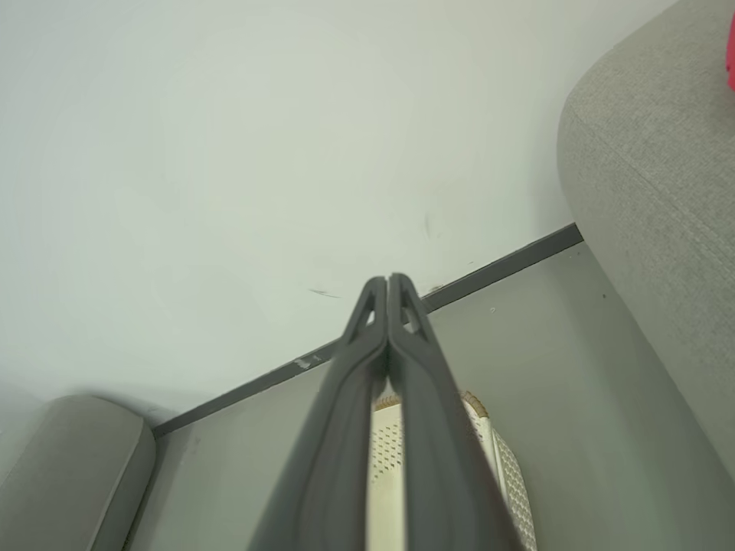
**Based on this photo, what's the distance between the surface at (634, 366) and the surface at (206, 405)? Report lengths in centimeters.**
100.1 cm

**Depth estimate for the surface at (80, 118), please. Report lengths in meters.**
0.502 m

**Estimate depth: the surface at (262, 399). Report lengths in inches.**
36.6 in

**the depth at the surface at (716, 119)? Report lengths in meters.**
0.200 m

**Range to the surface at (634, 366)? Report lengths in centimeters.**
45.6 cm

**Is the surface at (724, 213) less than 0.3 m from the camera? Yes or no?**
Yes

